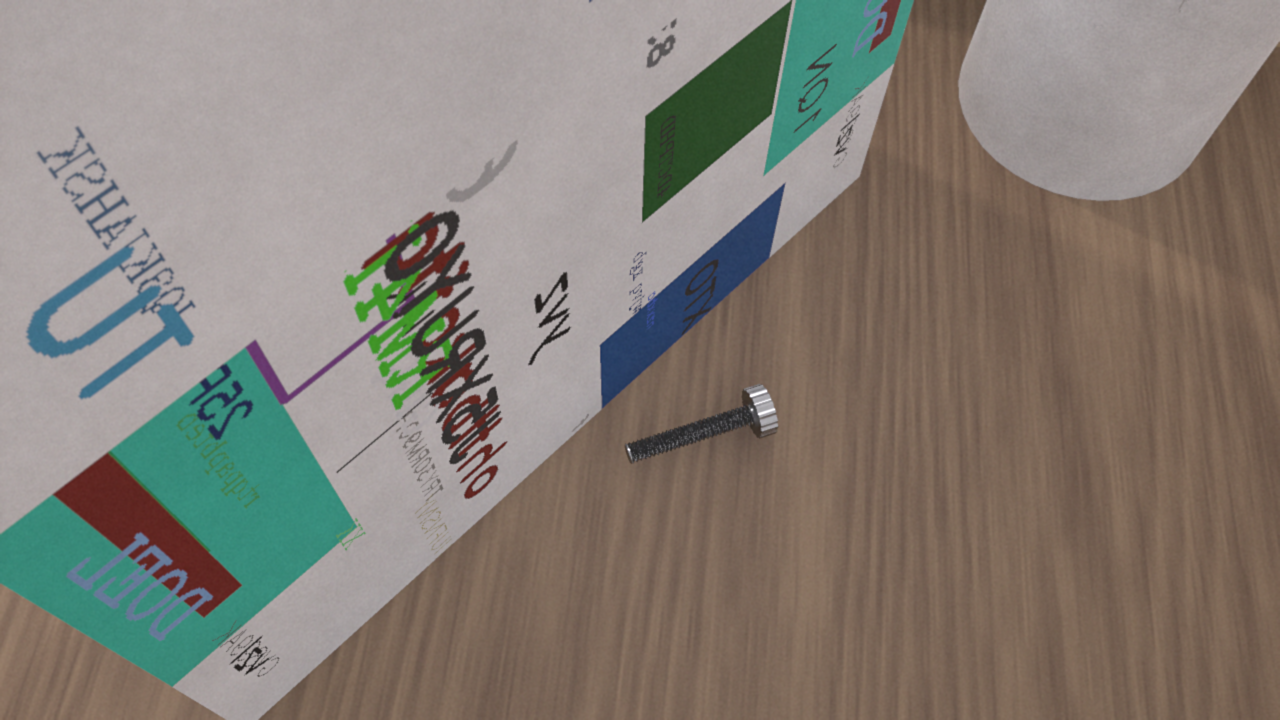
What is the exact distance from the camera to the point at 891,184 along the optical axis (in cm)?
30.1

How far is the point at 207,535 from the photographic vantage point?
171 millimetres

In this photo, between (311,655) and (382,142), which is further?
(311,655)

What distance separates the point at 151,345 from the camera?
13.3 cm

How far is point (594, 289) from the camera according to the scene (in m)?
0.22

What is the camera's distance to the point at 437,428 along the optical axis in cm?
20.7

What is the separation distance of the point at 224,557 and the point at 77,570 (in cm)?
2.9

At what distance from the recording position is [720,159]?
0.732ft

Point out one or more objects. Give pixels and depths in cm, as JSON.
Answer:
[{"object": "bolt", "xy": [712, 426], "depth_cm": 25.9}]

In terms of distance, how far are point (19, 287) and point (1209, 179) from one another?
28.8 centimetres

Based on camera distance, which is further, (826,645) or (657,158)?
(826,645)

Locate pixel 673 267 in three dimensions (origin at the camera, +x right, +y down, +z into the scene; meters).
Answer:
(0.007, -0.020, 0.242)

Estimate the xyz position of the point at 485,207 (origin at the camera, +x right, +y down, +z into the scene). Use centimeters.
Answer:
(-2.3, -2.3, 16.8)

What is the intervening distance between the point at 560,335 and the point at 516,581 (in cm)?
6.1

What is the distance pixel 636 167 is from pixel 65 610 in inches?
4.37

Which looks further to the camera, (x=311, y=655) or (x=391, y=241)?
(x=311, y=655)

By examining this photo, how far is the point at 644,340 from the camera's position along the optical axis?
0.849ft

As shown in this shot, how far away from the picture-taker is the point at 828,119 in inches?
10.00
